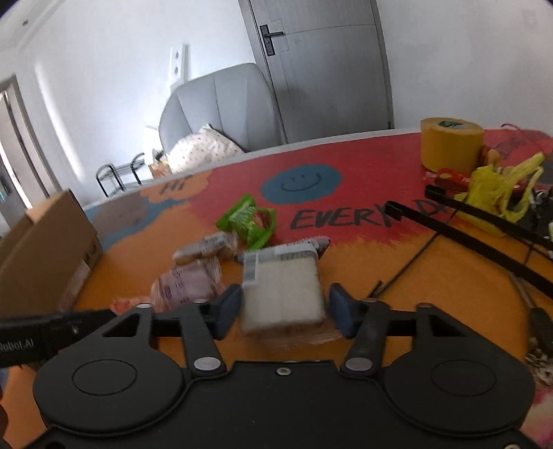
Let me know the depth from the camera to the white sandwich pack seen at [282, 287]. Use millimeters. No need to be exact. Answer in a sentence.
The photo places the white sandwich pack seen at [282, 287] at a depth of 133 millimeters.
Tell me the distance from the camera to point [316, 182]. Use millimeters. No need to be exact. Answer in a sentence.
From the lens, point [316, 182] is about 290 millimeters away.
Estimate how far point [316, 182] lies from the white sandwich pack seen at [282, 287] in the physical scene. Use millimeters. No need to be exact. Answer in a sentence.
The real-world distance between the white sandwich pack seen at [282, 287] and point [316, 182] is approximately 181 millimeters.
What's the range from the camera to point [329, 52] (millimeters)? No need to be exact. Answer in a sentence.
The distance between the camera and point [329, 52] comes out to 1395 millimeters.
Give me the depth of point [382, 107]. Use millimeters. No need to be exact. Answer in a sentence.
The scene depth at point [382, 107] is 1592 millimeters.
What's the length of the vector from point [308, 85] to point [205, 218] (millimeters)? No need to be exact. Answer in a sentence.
The direct distance between point [308, 85] and point [205, 218] works out to 1607 millimeters.
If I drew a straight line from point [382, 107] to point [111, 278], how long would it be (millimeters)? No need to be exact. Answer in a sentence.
The Euclidean distance from point [382, 107] to point [111, 278] measures 1853 millimeters.
